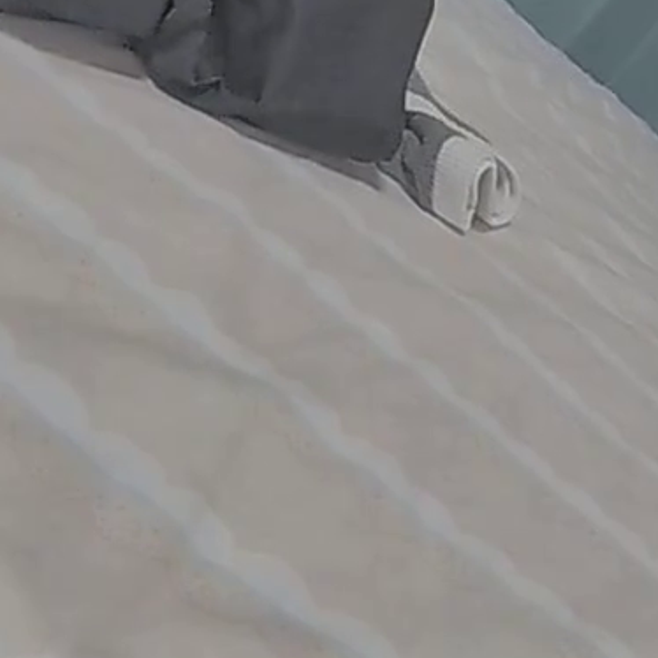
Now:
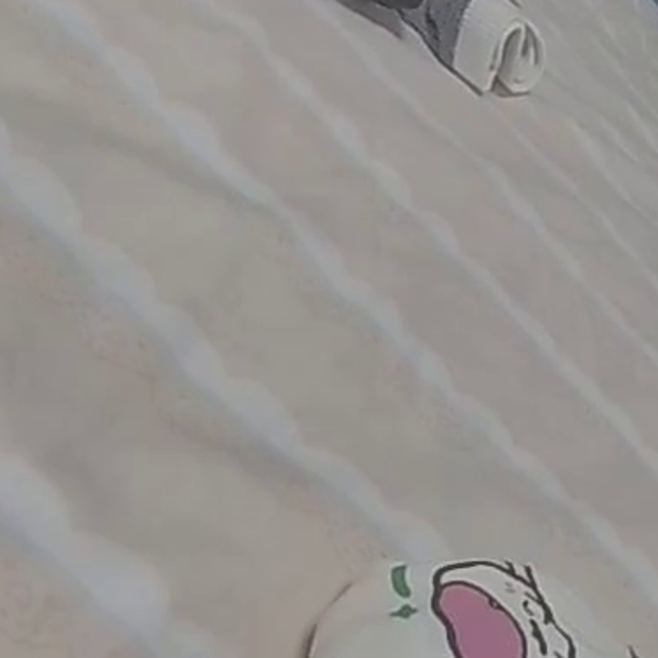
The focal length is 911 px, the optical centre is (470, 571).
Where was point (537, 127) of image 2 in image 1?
[519, 257]
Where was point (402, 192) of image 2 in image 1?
[391, 344]
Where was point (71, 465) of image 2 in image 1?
[99, 655]
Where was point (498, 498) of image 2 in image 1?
[509, 634]
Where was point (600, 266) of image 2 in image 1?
[593, 386]
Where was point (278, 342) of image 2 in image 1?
[284, 511]
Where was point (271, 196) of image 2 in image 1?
[267, 367]
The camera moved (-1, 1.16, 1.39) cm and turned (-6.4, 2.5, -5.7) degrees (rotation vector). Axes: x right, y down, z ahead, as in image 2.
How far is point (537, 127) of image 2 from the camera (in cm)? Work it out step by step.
In image 1: (519, 257)
Lens distortion: too large to triangulate
Estimated depth ~ 50.1 cm
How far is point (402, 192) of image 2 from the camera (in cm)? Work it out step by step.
In image 1: (391, 344)
Lens distortion: too large to triangulate
Estimated depth ~ 35.6 cm
